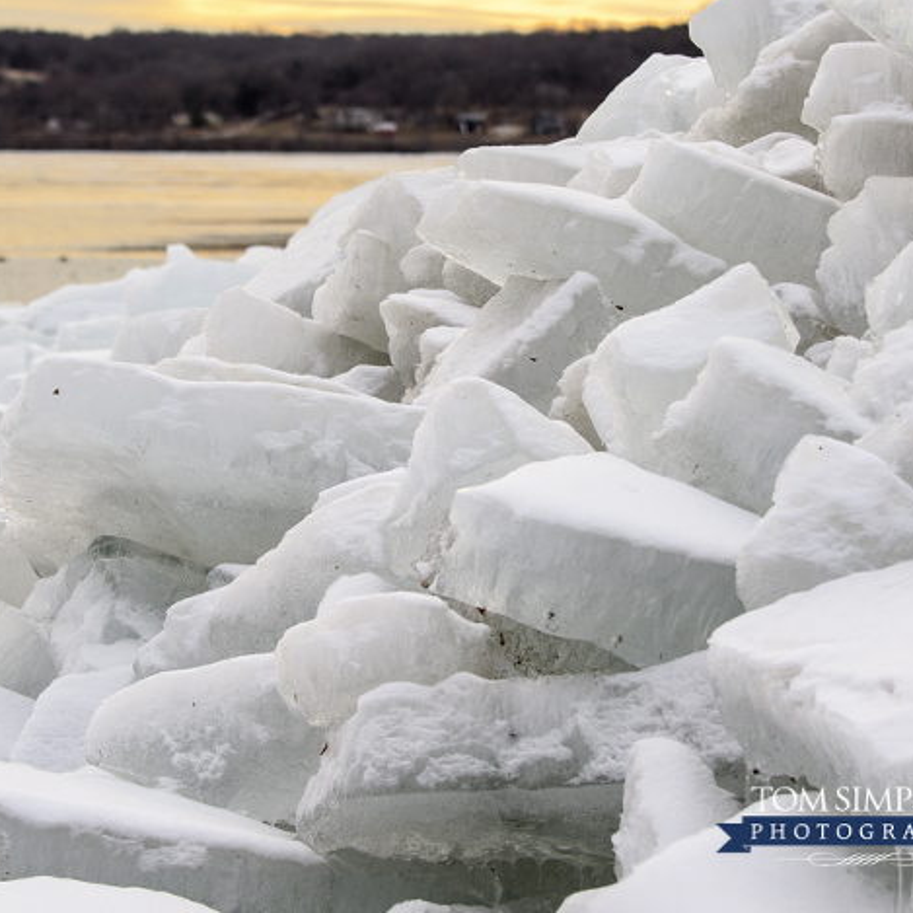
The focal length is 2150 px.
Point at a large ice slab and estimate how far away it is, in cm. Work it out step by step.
Pixel: (503, 766)
Edge pixels: (300, 808), (717, 719)
Span in pixels = √((717 - 300)² + (808 - 719)²) = 426 px
True span ≈ 63.0 cm
Distance from the camera = focal length × true span / span in pixels = 2150 × 63.0 / 426 = 318.0 cm
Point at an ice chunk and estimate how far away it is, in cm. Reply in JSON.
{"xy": [74, 836], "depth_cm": 319.9}
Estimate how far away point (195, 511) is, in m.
4.218
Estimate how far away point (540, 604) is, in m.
3.182
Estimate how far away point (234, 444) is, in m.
4.177
